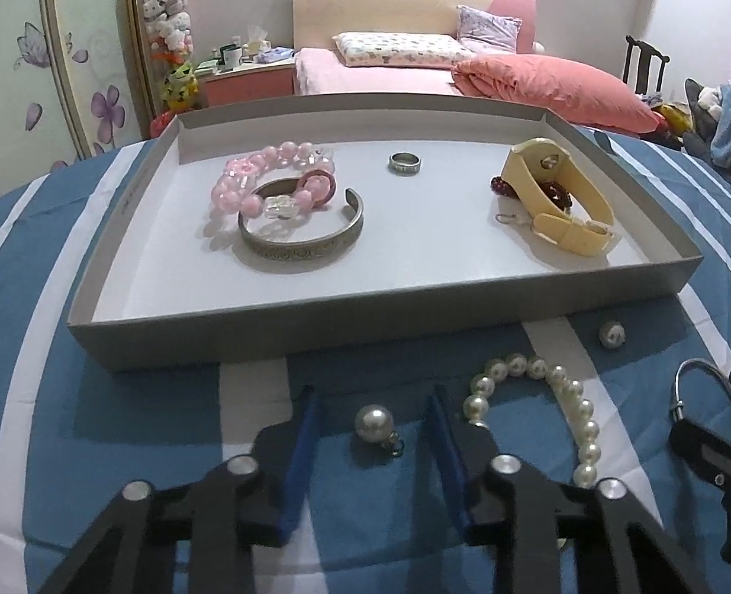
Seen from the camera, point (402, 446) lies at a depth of 0.12 m.
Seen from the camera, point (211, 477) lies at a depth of 0.07 m.
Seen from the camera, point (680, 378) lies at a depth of 0.13 m.
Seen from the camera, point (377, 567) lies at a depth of 0.09 m.
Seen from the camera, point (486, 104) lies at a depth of 0.27 m.
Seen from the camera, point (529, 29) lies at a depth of 1.67 m.
